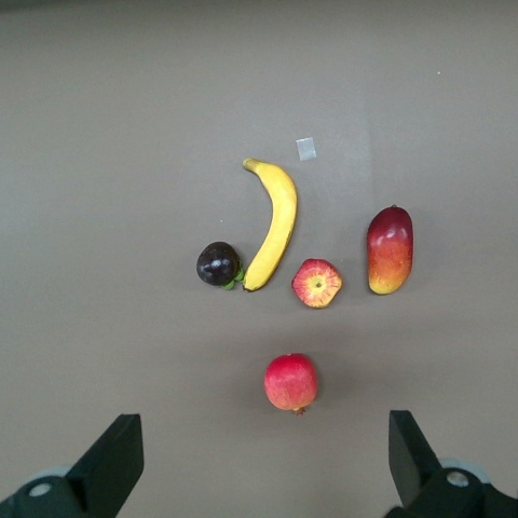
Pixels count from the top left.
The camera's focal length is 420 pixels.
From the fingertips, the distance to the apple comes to 0.402 meters.
